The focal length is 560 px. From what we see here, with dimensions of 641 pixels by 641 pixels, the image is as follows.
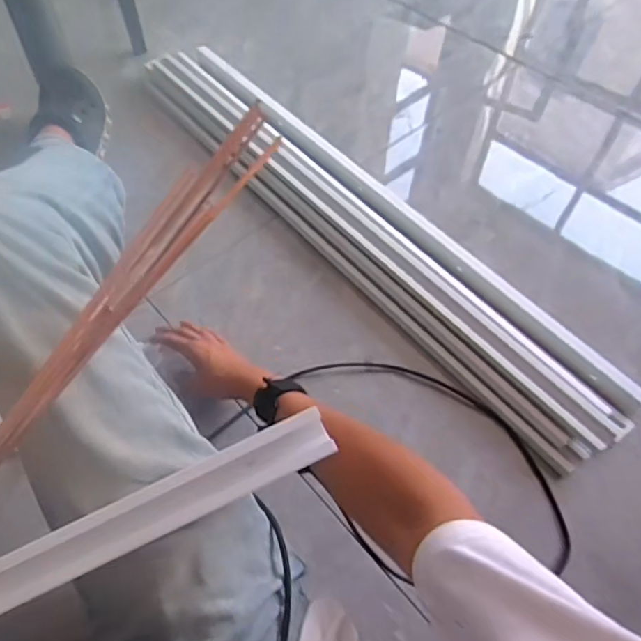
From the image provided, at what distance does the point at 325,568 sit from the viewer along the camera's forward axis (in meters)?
0.579

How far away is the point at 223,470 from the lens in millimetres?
377

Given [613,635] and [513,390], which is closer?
[613,635]

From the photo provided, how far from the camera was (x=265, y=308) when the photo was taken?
0.754 meters

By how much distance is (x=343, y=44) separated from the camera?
3.678 ft

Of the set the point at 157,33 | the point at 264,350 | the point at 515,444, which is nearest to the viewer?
the point at 515,444

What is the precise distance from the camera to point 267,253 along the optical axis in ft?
2.644

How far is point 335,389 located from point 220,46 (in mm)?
761

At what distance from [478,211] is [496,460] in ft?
1.254

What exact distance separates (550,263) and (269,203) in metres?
0.389

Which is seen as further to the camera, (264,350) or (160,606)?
(264,350)

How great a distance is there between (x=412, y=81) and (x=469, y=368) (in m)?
0.598

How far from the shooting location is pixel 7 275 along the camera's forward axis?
36.7cm

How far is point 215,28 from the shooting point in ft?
3.689

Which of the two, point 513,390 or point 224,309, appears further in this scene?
point 224,309

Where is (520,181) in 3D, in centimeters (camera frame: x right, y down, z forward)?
(29.0, -20.5, 90.4)

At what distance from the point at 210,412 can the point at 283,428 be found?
30.3 centimetres

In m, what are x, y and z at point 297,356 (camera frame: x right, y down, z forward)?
(-0.032, 0.047, 0.711)

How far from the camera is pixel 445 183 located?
0.887 meters

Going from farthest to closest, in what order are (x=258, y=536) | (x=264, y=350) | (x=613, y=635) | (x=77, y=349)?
1. (x=264, y=350)
2. (x=258, y=536)
3. (x=77, y=349)
4. (x=613, y=635)

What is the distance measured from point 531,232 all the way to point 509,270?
57 mm

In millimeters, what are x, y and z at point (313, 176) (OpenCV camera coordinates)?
(-15, -210, 841)

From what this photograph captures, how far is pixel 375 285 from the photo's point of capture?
756mm
